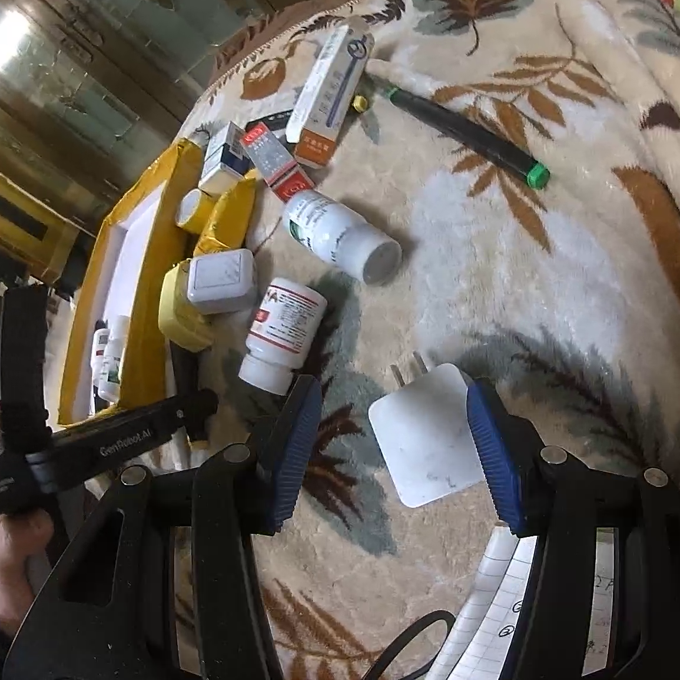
Check this for me: is the white pill bottle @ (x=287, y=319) narrower than 76mm? yes
To get the leaf-patterned cloth @ (x=650, y=306) over to the white pill bottle, would it have to go right or left in the image? left
When the white pill bottle is moved over to the leaf-patterned cloth @ (x=650, y=306), does it end up farther from the camera or closer to it? closer
